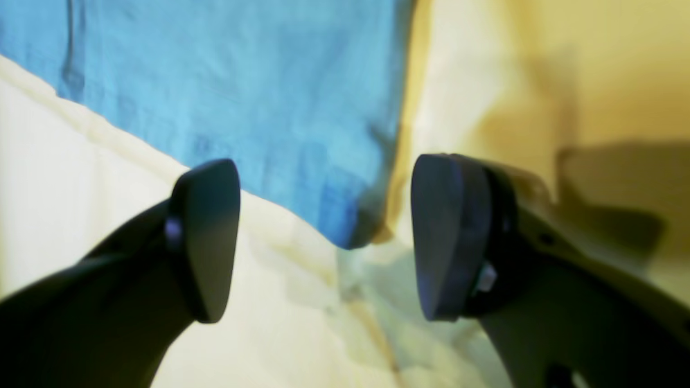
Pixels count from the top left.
> What is the Euclidean distance between the spot at column 363, row 2 and the shirt seen at column 217, row 58?
7.6 cm.
> Compute the depth of the shirt seen at column 217, row 58 in camera coordinates.
17.5 cm.
> Give the depth of the spot at column 327, row 372 relative to the camera.
16.9 cm.
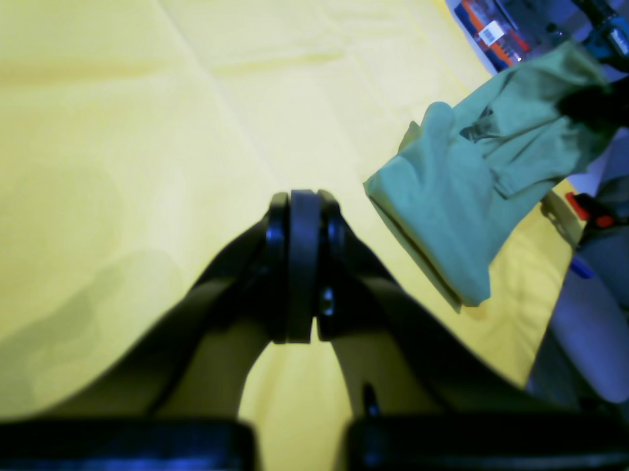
> What is the Euclidean distance between the spot at column 26, row 35 and the spot at column 457, row 47?
67.0 cm.
> Compute the depth of the spot at column 53, row 290 in camera coordinates.
16.3 cm.
> Give the depth of the spot at column 615, row 366 relative to the camera.
123.0 cm.
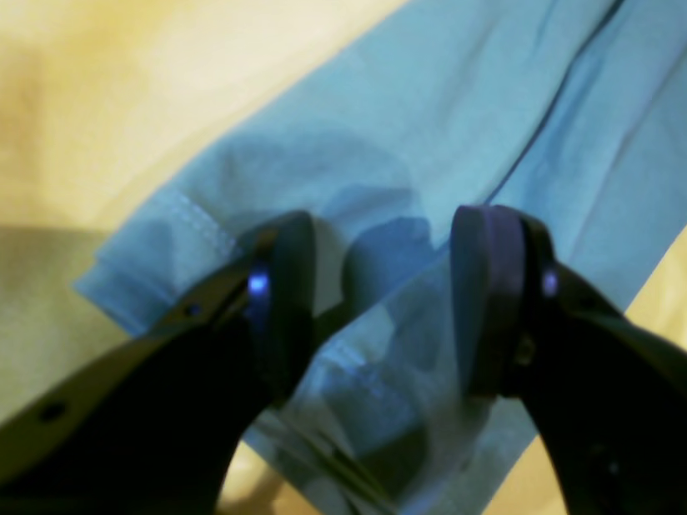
> What is the Euclidean distance between the spot at column 609, row 58 and the shirt seen at column 477, row 92?
6.5 cm.
> Compute the depth of the shirt seen at column 477, row 92 in camera coordinates.
14.6 cm.
> Give the depth of the spot at column 299, row 174 relative to the camera.
12.6 cm.
